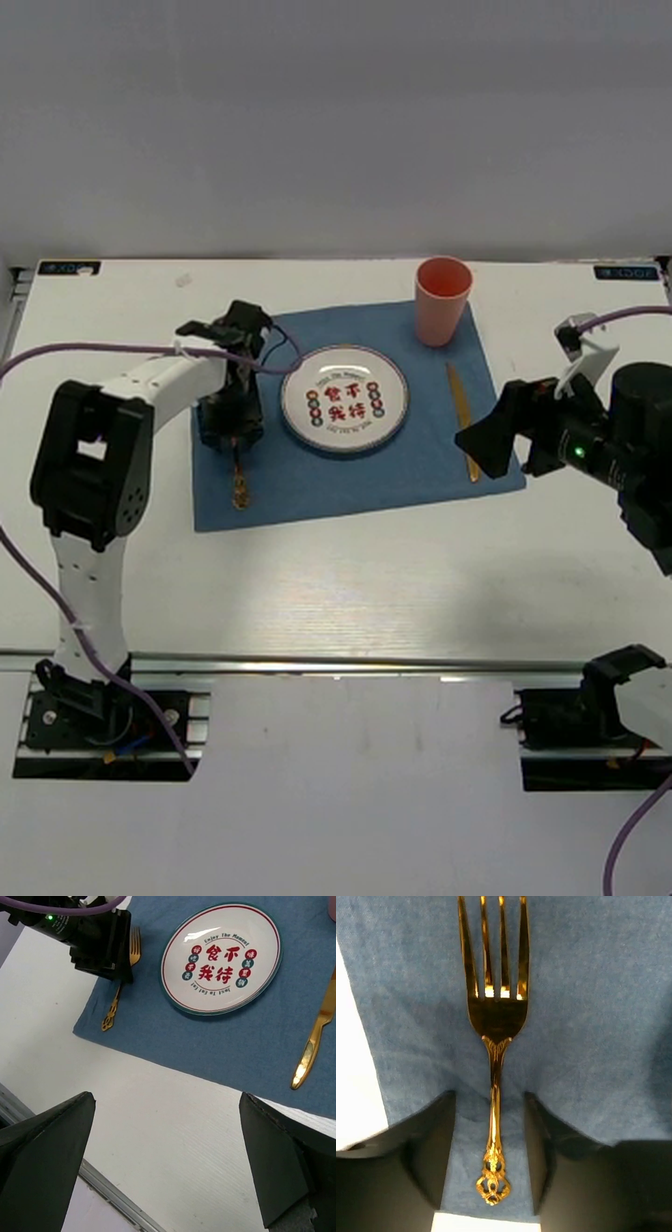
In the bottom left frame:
hmm, the plate at (219,1004)... left of my hand or right? Tell me briefly.
The plate at (219,1004) is positioned to the gripper's right.
How much left-right adjustment before the fingers are lined up with the gold knife at (321,1022)? Answer in millimeters. Use a full sentence.
With respect to the gripper tips, the lateral displacement of the gold knife at (321,1022) is 198 mm right.
Would the hand remain short of the plate at (219,1004) following a 600 mm forward move along its axis? Write 1 for yes and 0 for no.
0
What's the approach distance from the fingertips to the gold knife at (321,1022)? Answer in millimeters. Use a full sentence.
Along the tool axis, the gold knife at (321,1022) sits beyond the tool tip by 199 mm.
